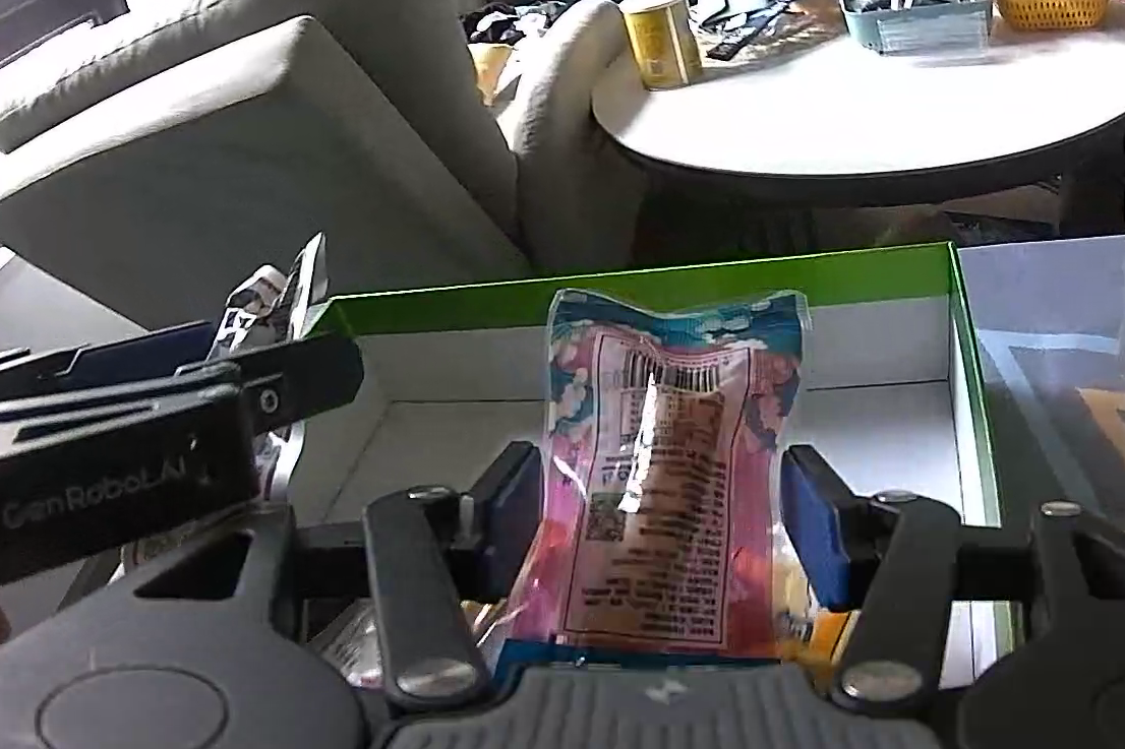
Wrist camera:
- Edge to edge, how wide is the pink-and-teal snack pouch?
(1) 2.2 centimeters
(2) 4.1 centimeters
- 2
